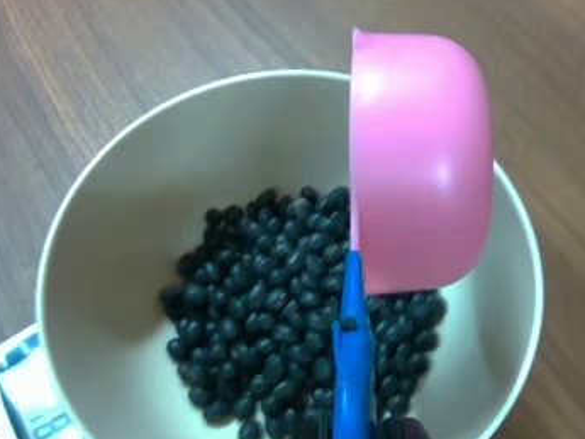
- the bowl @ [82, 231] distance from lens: 0.207 m
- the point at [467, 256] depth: 0.135 m
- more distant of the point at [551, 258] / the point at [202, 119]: The point at [551, 258]
